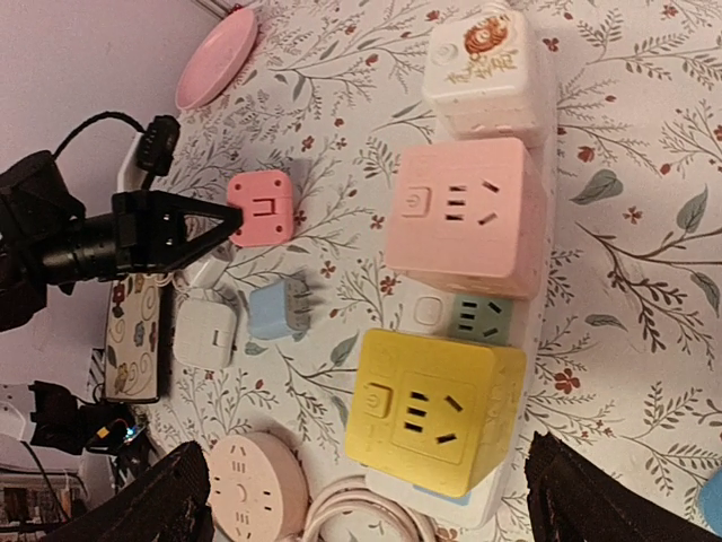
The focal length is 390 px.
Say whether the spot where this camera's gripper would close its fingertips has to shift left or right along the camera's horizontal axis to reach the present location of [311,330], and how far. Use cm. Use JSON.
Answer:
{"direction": "left", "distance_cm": 4.2}

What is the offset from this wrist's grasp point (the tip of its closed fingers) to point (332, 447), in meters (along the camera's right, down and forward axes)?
(-0.024, 0.079, 0.169)

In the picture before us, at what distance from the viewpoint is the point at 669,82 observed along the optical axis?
0.18 meters

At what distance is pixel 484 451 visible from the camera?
129 millimetres

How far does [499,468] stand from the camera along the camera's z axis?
0.17 meters

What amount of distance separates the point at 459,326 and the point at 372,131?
0.624 feet

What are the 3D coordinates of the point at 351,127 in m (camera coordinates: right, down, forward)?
(-0.011, -0.127, 0.329)

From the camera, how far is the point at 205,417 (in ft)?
1.16

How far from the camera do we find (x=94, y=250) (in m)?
0.27

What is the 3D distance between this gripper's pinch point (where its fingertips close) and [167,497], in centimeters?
5.2

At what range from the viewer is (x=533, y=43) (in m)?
0.16

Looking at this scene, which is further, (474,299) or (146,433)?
(146,433)

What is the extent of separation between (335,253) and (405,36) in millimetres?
219

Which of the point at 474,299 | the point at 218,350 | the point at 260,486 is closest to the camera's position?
the point at 474,299

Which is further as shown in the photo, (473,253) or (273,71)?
(273,71)

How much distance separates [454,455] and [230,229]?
0.26m

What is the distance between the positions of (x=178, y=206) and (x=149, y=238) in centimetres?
3.7

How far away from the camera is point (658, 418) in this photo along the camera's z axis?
5.94 inches

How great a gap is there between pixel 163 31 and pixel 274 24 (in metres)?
0.29

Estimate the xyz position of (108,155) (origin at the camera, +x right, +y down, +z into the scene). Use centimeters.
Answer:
(-46.1, -20.6, 57.3)

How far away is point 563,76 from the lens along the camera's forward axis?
0.733ft

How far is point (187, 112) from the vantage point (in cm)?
57.8

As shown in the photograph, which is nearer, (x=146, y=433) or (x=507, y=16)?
(x=507, y=16)

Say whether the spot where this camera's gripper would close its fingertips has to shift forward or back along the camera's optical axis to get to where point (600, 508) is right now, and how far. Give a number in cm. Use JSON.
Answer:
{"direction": "back", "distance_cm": 3.6}

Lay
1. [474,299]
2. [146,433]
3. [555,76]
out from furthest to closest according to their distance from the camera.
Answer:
[146,433], [555,76], [474,299]

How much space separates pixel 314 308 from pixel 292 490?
14.4 centimetres

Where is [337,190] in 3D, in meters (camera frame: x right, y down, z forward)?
(-0.021, -0.066, 0.319)
